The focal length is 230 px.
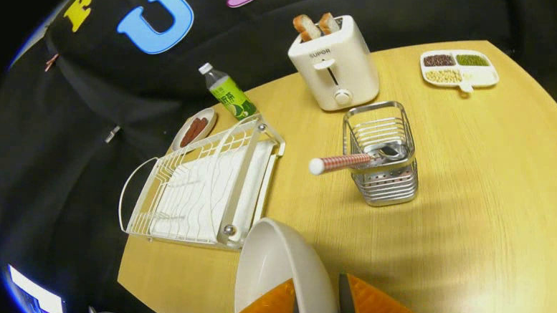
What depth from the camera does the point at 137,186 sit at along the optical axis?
0.97 m

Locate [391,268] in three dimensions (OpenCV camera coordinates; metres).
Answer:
(0.119, 0.141, 0.207)

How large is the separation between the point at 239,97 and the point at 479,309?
2.076ft

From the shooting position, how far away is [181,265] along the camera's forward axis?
0.41 metres

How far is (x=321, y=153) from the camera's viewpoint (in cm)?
40.4

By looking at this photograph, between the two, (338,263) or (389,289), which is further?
(338,263)

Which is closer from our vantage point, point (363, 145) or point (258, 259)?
point (258, 259)

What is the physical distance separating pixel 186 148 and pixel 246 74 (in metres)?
0.39

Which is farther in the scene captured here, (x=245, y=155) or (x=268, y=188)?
(x=268, y=188)

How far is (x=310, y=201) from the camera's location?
1.127ft

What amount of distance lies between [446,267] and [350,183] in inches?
7.48

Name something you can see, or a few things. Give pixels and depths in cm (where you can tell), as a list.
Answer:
- worktop [492, 203]: 18.1 cm
- basket [384, 165]: 21.5 cm
- green bottle [228, 92]: 54.3 cm
- plate [283, 275]

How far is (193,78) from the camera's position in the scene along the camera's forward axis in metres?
0.81

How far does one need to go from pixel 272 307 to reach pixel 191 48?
0.86 metres

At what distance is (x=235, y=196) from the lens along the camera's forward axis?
12.29 inches

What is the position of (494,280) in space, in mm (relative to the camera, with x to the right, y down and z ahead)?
(210, 138, 124)

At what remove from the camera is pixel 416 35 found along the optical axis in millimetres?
556

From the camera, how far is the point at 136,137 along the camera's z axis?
3.194ft
